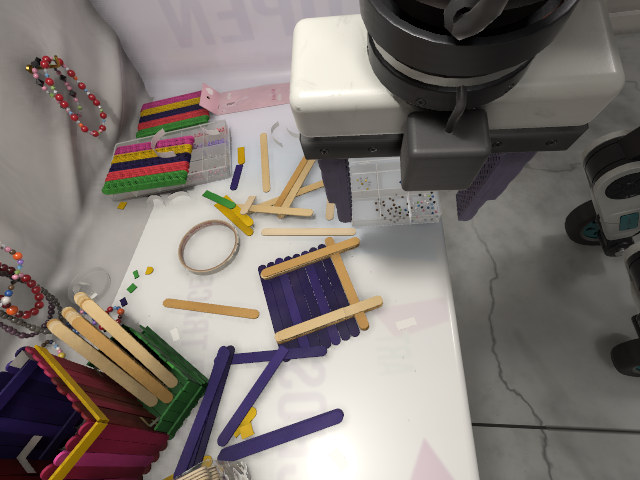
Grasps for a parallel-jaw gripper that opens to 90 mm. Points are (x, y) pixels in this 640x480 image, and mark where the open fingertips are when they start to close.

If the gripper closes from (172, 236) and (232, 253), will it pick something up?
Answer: No

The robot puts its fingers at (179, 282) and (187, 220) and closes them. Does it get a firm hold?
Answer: No

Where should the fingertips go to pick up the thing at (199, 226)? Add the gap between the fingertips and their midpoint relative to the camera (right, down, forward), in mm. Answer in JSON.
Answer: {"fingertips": [[198, 222], [224, 274]], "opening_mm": 90, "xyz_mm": [-131, 8, 436]}

